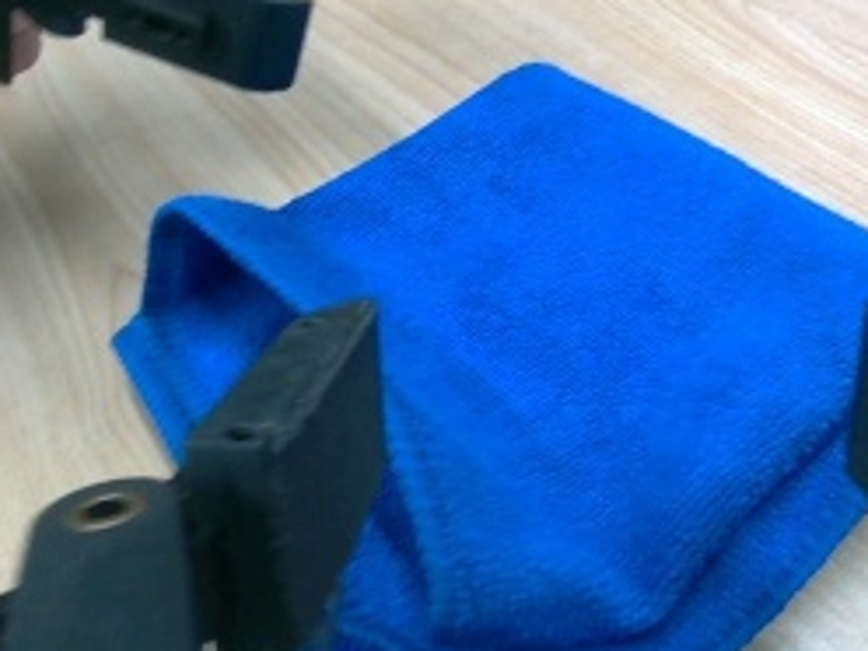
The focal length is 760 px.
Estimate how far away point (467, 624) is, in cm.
11.5
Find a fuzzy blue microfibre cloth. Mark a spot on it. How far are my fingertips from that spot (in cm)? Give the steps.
Where the fingertips would meet: at (611, 344), depth: about 11.2 cm
Fuzzy blue microfibre cloth: at (582, 355), depth: about 16.9 cm
Ahead = object depth - fingertip depth = 16.9 - 11.2 = 5.7 cm
Right of the fingertips: about -0.2 cm
Down from the fingertips: about 0.6 cm
Total distance = sqrt(ahead^2 + right^2 + down^2) = sqrt(5.7^2 + (-0.2)^2 + 0.6^2) = 5.7 cm
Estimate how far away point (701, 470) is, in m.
0.14
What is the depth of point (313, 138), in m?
0.26
